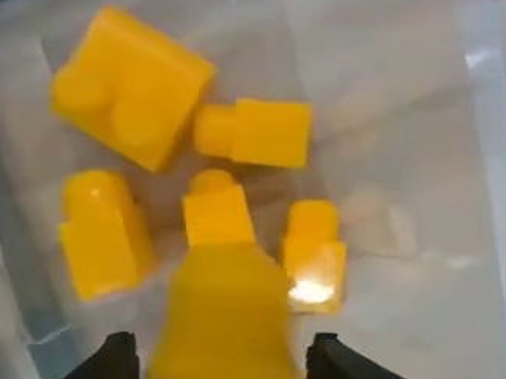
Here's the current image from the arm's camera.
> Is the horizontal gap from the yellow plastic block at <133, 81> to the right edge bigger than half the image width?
yes
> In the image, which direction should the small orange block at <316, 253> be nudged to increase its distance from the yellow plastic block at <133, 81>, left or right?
right
